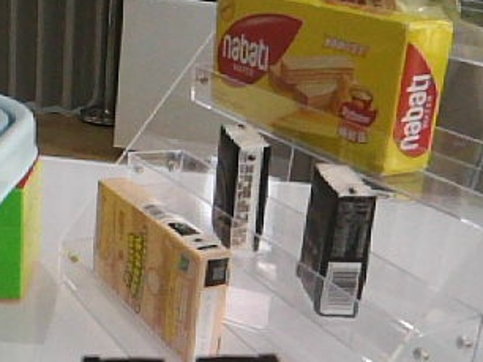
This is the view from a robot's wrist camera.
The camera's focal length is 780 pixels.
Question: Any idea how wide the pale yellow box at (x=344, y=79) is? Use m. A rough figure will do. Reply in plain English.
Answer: The width of the pale yellow box at (x=344, y=79) is 0.09 meters.

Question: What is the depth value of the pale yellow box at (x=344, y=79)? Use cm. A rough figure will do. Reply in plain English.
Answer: The range from the camera to the pale yellow box at (x=344, y=79) is 48 centimeters.

